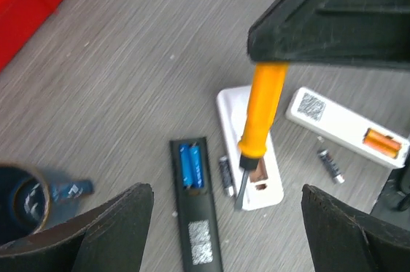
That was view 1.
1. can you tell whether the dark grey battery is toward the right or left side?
right
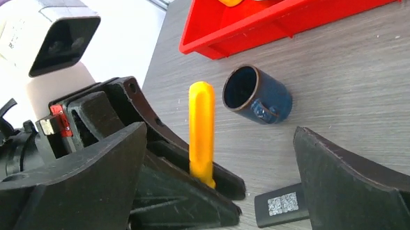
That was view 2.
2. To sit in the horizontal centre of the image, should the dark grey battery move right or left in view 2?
left
